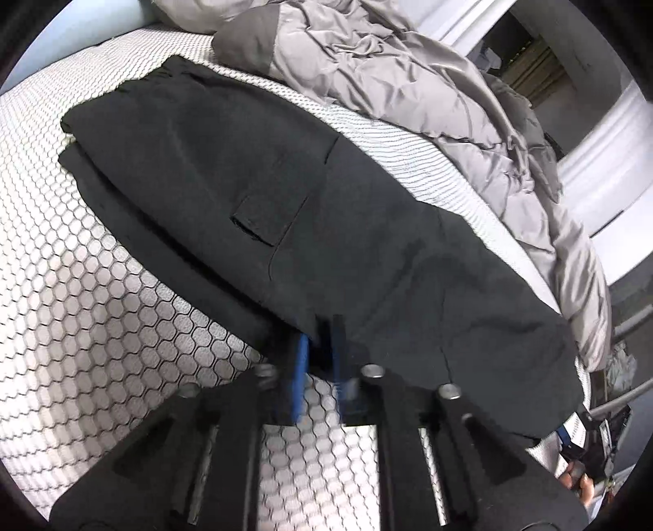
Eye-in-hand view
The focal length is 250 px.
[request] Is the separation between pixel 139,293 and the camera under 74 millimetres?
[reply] No
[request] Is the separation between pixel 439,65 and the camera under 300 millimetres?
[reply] No
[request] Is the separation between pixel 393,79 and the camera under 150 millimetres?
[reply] No
